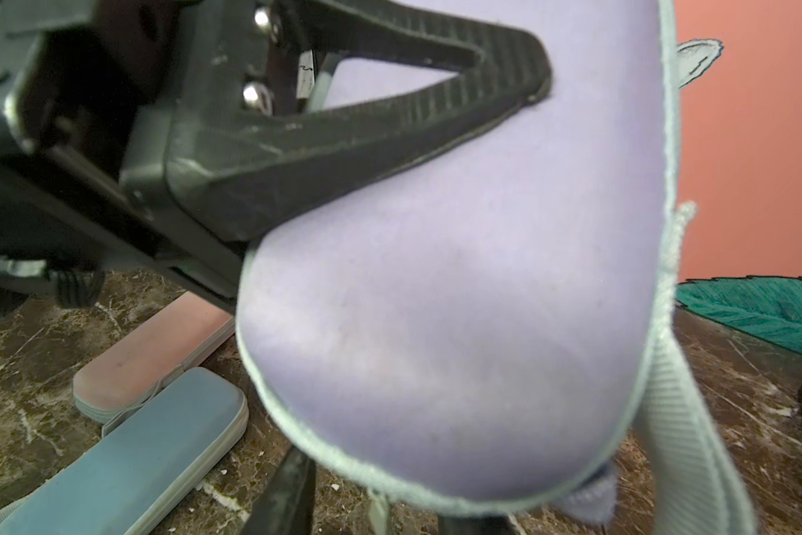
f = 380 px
Q: Left or right: where is the blue sleeve seen at (x=124, y=470) relative to the jaws?
A: The answer is left.
Q: Left or right: where is the pink sleeve seen at (x=158, y=346) relative to the jaws?
A: The answer is left.
Q: what depth is the blue sleeve seen at (x=124, y=470) at
A: Depth: 274 millimeters.
Q: How deep is the pink sleeve seen at (x=158, y=346) relative to the fingertips, in the gripper's pointing direction?
A: 221 millimeters forward.
